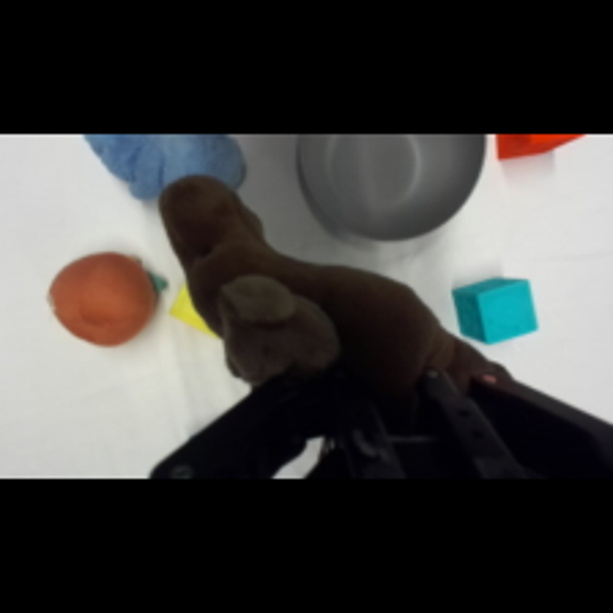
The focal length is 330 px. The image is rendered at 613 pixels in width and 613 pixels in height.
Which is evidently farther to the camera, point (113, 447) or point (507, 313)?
point (113, 447)

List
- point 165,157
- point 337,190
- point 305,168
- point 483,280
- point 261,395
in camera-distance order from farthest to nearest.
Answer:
point 483,280
point 337,190
point 305,168
point 165,157
point 261,395

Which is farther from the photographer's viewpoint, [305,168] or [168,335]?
[168,335]

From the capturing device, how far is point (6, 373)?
37.4 cm

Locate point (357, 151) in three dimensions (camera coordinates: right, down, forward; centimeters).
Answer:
(5.4, -17.4, 36.1)

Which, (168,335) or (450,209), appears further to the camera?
(168,335)

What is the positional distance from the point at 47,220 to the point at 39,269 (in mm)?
55

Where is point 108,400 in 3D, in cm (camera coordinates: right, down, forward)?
(-23.2, 10.5, 38.5)

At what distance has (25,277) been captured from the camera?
36.3 centimetres

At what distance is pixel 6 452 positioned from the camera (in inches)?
15.18

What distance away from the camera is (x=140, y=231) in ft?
1.193

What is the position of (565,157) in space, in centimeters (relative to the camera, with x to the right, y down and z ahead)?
(29.5, -17.6, 38.0)

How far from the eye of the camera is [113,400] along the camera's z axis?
385 mm

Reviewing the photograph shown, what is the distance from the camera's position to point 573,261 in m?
0.396

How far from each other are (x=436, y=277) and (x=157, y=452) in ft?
1.286

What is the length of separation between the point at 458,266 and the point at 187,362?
1.102ft

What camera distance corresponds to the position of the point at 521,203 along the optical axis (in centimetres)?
38.3

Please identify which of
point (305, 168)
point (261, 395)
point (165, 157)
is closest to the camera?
point (261, 395)

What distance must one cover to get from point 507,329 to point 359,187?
218 mm

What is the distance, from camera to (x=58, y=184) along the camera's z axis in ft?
1.157

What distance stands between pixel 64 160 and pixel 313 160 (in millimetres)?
263

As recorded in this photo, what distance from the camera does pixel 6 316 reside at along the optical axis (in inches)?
14.42

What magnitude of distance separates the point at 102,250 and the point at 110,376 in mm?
144
